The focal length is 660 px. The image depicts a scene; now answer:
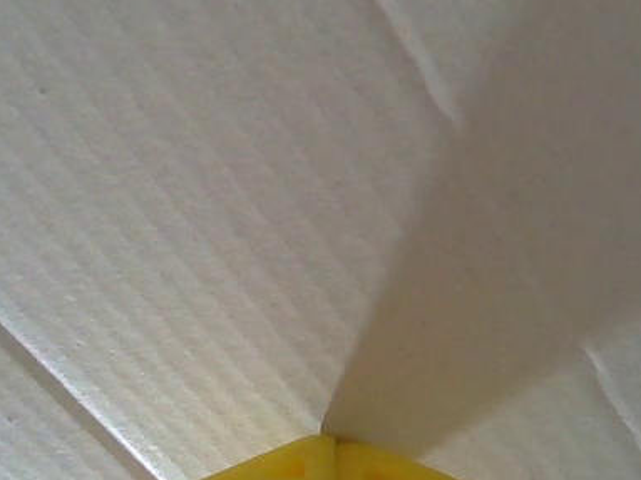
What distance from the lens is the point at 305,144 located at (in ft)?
0.234

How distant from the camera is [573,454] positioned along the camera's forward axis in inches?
3.49

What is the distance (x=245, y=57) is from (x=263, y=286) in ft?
0.093

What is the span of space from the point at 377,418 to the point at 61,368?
0.045 meters

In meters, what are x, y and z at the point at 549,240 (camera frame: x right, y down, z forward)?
(0.026, 0.000, 0.073)

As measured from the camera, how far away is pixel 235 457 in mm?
98

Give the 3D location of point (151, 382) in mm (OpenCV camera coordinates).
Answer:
(-24, 20, 93)

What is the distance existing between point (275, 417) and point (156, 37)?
0.175ft

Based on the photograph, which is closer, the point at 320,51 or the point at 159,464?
the point at 320,51

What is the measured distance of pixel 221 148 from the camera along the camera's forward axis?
0.239 ft

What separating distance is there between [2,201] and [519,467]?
7.6 centimetres

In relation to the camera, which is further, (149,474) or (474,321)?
(149,474)

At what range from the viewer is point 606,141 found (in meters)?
0.066

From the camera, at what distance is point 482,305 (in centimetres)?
7.8

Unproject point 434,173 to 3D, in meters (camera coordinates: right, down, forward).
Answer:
(0.012, -0.007, 0.071)

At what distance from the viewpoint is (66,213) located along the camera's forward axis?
80 mm

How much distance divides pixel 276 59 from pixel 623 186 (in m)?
0.039

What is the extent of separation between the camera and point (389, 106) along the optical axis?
0.068m

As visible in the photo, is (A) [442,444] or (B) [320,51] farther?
(A) [442,444]

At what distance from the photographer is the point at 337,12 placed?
64mm
